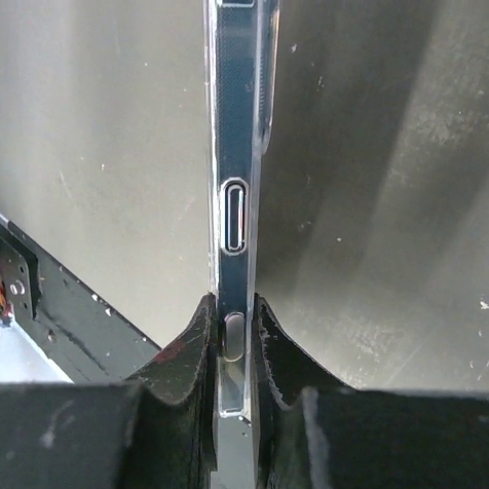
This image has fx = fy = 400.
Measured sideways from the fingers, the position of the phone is 0.2 cm right.
